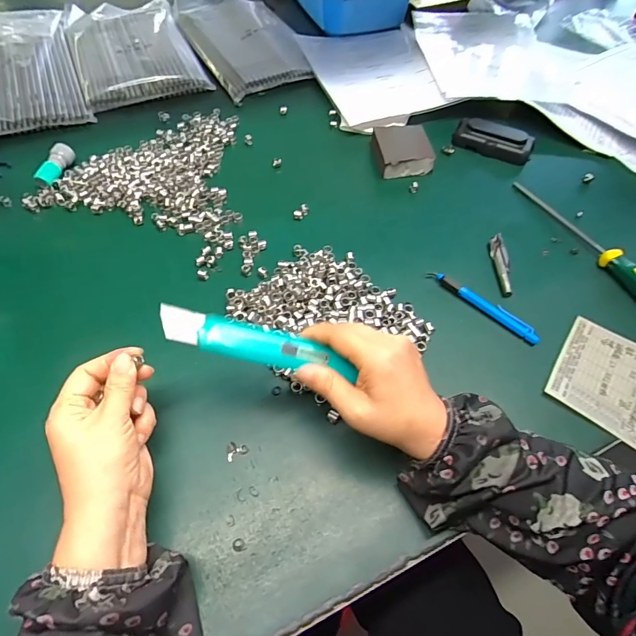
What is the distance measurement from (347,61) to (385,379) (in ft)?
2.17

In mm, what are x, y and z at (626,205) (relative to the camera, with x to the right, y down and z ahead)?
(431, -157, 571)

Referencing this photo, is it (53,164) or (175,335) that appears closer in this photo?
(175,335)

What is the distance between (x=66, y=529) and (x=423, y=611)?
0.38 meters

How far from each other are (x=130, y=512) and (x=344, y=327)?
0.19 metres

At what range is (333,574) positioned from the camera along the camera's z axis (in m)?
0.30

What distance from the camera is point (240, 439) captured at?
34.7cm

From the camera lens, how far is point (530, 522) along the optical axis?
28.4cm

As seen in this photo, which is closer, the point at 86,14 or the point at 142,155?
the point at 142,155

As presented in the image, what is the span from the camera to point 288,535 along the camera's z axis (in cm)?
31.0

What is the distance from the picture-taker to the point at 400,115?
61.7cm

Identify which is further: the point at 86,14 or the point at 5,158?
the point at 86,14

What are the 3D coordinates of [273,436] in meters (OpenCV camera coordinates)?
(-0.038, 0.101, 0.349)

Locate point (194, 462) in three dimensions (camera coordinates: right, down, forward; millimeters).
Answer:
(-101, 119, 336)

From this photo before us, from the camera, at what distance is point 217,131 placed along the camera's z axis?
0.58 m

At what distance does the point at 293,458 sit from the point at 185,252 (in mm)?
261

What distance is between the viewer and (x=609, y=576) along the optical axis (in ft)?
0.90

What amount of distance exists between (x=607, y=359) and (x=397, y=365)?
0.876 feet

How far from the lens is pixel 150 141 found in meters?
0.56

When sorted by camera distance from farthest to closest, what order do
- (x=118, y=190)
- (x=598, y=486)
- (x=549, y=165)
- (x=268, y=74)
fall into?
(x=268, y=74) → (x=549, y=165) → (x=118, y=190) → (x=598, y=486)

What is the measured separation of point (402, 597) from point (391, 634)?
0.04m

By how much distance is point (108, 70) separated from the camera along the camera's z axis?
64.1 centimetres

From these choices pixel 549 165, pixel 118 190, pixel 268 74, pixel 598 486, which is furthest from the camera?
pixel 268 74
